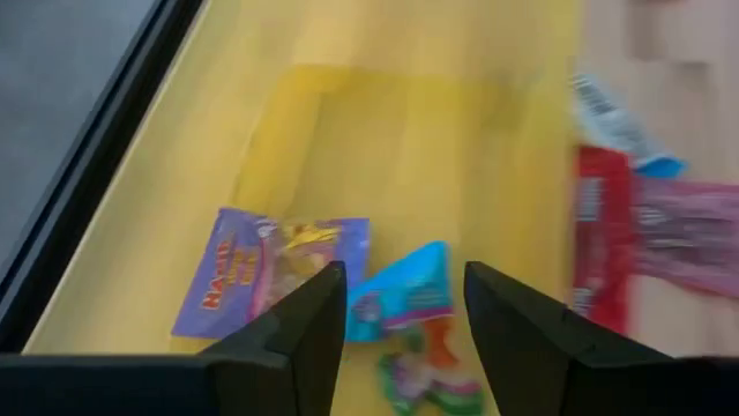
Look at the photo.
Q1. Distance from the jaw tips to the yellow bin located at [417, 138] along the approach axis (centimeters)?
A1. 13 centimeters from the fingertips.

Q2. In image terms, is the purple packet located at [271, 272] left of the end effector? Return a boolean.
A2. true

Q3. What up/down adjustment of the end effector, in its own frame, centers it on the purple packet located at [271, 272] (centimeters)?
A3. It's 4 centimeters down.

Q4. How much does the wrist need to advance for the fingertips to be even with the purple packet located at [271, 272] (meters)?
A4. 0.07 meters in the pointing direction.

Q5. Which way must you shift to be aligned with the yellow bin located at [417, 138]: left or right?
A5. Pretty sure it's right.

